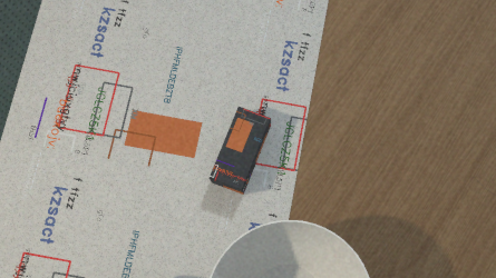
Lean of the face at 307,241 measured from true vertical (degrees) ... 32
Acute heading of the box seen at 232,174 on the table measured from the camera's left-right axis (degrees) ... 69
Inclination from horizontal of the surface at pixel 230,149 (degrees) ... 0
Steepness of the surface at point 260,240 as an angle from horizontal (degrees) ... 64
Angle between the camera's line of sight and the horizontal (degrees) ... 74
